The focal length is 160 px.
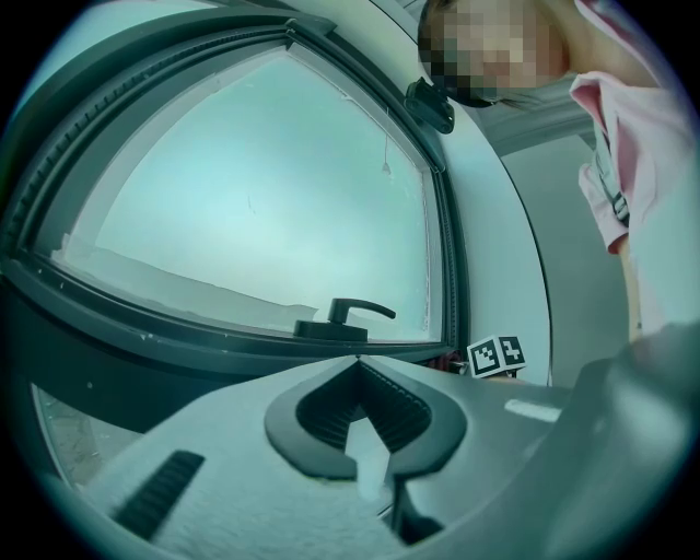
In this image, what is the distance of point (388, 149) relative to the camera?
49.9 centimetres

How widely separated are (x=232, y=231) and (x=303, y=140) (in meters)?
0.24

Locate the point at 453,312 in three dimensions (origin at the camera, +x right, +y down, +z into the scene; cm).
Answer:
(31.2, 10.4, 46.6)

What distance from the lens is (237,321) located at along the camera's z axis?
0.17 m

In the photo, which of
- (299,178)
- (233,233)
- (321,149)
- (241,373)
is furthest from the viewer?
(321,149)

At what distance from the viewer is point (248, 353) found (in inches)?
4.79

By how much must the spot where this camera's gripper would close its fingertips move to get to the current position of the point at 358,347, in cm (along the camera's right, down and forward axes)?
(-0.1, 4.0, 10.7)

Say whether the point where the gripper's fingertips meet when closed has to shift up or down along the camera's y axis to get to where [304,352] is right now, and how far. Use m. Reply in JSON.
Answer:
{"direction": "down", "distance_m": 0.024}

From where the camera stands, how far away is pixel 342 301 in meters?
0.24

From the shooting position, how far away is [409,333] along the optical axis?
0.42m

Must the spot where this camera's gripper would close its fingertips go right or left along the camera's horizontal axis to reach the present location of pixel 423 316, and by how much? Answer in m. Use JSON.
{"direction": "right", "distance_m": 0.213}

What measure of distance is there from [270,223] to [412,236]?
429 millimetres

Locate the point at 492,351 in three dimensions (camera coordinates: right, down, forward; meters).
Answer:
(0.243, 0.127, 0.225)

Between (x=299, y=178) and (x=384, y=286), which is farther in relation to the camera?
(x=384, y=286)

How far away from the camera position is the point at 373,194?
393 millimetres

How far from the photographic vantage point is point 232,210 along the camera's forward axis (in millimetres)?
181

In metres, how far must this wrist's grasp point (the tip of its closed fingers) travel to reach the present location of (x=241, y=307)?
0.16

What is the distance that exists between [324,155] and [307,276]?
0.855 ft

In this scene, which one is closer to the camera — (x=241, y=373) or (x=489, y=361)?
(x=241, y=373)

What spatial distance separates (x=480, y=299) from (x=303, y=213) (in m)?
0.58

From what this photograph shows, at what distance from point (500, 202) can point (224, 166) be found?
0.82m

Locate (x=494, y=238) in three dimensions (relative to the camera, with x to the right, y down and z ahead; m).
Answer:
(0.510, -0.145, 0.482)

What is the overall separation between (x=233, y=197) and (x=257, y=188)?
3.9cm

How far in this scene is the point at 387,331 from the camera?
0.36 m

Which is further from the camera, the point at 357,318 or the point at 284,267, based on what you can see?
the point at 357,318

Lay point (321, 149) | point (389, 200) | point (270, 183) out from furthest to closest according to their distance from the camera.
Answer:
point (389, 200), point (321, 149), point (270, 183)

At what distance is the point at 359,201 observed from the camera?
1.152ft
